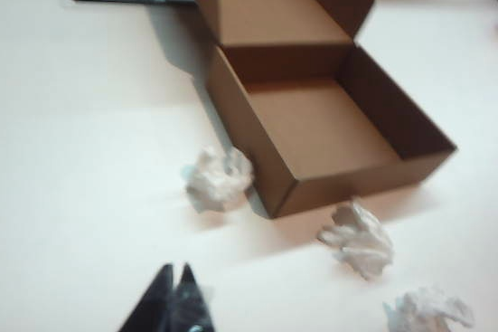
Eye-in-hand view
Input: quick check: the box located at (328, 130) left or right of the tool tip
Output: Right
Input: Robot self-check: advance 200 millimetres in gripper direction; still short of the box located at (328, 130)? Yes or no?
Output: Yes
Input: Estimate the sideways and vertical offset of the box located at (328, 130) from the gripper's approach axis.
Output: Right: 138 millimetres; down: 171 millimetres
